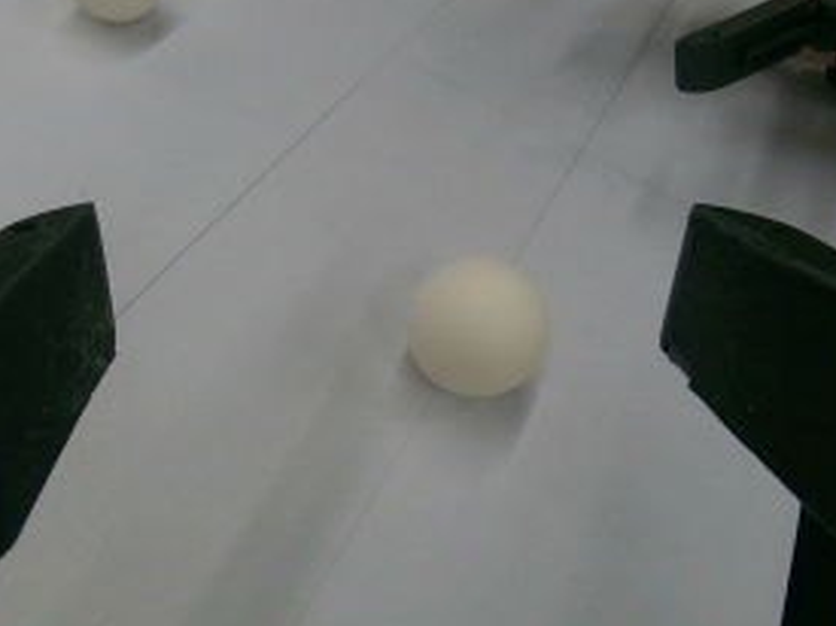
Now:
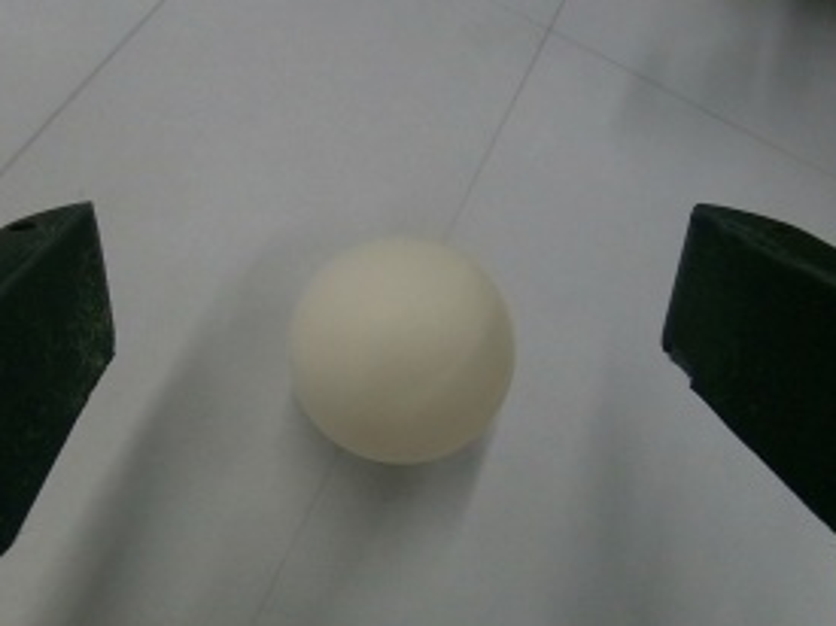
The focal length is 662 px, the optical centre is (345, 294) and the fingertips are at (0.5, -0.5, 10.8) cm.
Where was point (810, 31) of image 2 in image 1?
[780, 165]
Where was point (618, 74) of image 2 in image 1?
[633, 184]
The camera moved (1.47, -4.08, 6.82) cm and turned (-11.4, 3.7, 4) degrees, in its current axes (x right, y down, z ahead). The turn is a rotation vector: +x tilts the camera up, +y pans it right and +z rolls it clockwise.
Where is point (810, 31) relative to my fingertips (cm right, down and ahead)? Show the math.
Match in image 1: (780, 165)
Lens distortion: small
Without the rotation = (780, 165) rotated by (11.4, -3.7, -4) degrees = (732, -1)
Parallax in x = 732 - 810 = -78 px
Pixels from centre = 732 - 345 = 387 px
Depth = (focal length × move right - pixels from centre × move ahead) / parallax = (662 × 1.47 - 387 × 6.82) / (-78) = (973.14 - 2639.34) / (-78) = -1666.2 / (-78) = 21.4 cm
Right of the camera ≈ 15.2 cm
Down from the camera ≈ -8.6 cm
From the fingertips = (right, down, depth) - fingertips = (15.2, -8.6, 21.4) - (0.5, -0.5, 10.8) = (14.7, -8.1, 10.6) cm
Between the fingers? no
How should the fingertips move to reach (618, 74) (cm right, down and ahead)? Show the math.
Match in image 1: (633, 184)
Lens distortion: small
Without the rotation = (633, 184) rotated by (11.4, -3.7, -4) degrees = (585, 27)
Parallax in y = 27 - 74 = -47 px
Pixels from centre = 27 - 294 = -267 px
Depth = (focal length × move down - pixels from centre × move ahead) / parallax = (662 × (-4.08) - (-267) × 6.82) / (-47) = (-2700.96 - (-1820.94)) / (-47) = -880.02 / (-47) = 18.7 cm
Right of the camera = (x - centre x) × depth / focal length = (618 - 345) × 18.7 / 662 = 7.7 cm
Down from the camera = (y - centre y) × depth / focal length = (74 - 294) × 18.7 / 662 = -6.2 cm
From the fingertips = (right, down, depth) - fingertips = (7.7, -6.2, 18.7) - (0.5, -0.5, 10.8) = (7.2, -5.7, 7.9) cm
Between the fingers? no
